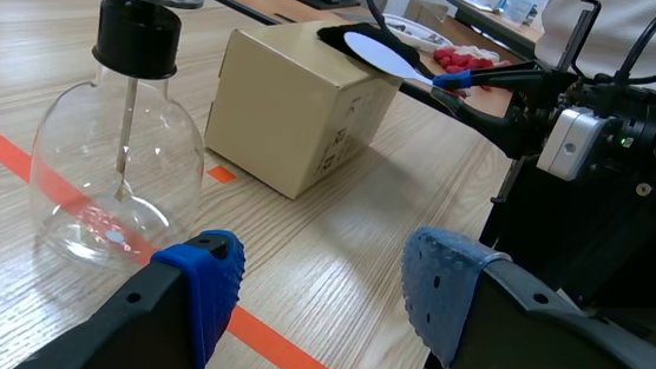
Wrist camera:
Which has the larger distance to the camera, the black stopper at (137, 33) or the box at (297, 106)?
That would be the box.
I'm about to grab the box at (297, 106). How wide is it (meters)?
0.123 m, roughly.
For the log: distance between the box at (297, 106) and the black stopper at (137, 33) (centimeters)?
Best guess: 15.7 cm.
